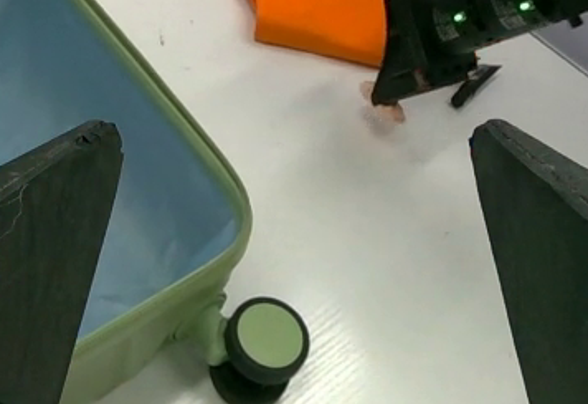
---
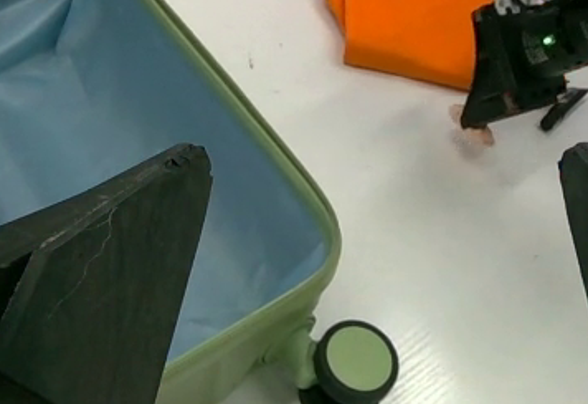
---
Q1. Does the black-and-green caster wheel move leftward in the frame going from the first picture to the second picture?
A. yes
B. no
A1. B. no

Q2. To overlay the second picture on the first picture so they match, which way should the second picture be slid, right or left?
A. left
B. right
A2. A. left

